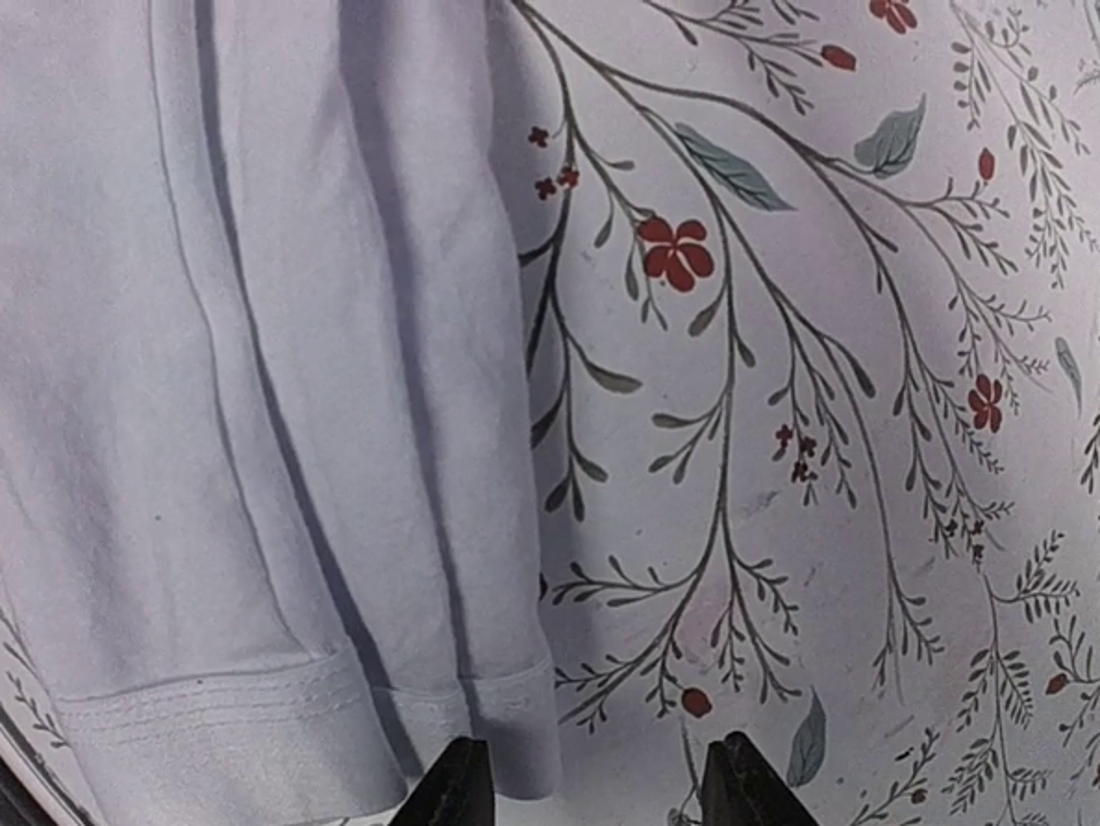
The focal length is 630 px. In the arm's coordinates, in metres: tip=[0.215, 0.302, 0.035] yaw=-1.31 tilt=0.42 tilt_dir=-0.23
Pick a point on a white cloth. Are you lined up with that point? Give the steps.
White cloth: pixel (263, 445)
Where the gripper would land: (570, 693)
Gap right in the picture ≈ -0.050 m
Gap up in the picture ≈ 0.053 m
Picture right, in the arm's axes = (cos(yaw), sin(yaw)) = (cos(-1.31), sin(-1.31)) = (0.258, -0.966)
Picture up, in the arm's axes = (-sin(yaw), cos(yaw)) = (0.966, 0.258)
Move = gap right × picture right + gap up × picture up = -0.050 × (0.258, -0.966) + 0.053 × (0.966, 0.258) = (0.038, 0.062) m
Goal = tip + move = (0.215, 0.302) + (0.038, 0.062) = (0.253, 0.364) m
Distance to move = √(0.038² + 0.062²) = 0.073 m
Lined up (within 0.02 m)? 0.073 ≥ 0.02, so no
